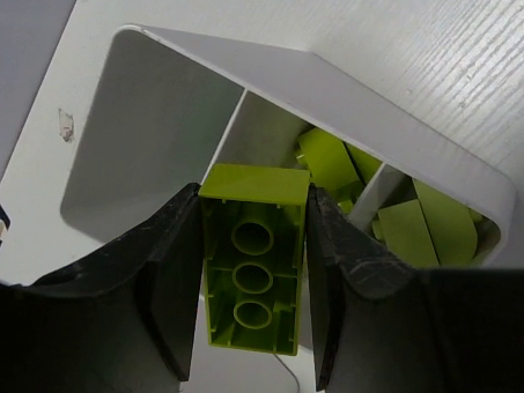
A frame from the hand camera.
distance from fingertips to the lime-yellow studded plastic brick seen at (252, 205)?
14mm.

